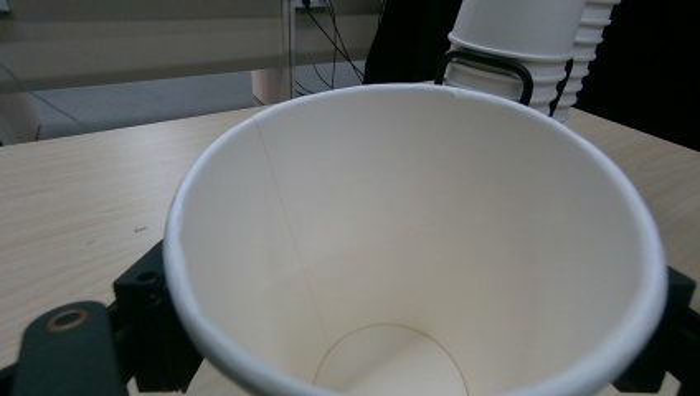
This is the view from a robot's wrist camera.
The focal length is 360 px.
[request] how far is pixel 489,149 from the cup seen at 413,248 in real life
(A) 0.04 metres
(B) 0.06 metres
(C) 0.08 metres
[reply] B
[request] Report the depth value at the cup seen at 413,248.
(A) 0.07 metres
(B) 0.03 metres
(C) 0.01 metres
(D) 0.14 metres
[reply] D
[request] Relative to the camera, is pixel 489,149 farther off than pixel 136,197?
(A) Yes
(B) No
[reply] B
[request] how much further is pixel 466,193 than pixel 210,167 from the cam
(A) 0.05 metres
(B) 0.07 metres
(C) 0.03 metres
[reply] C
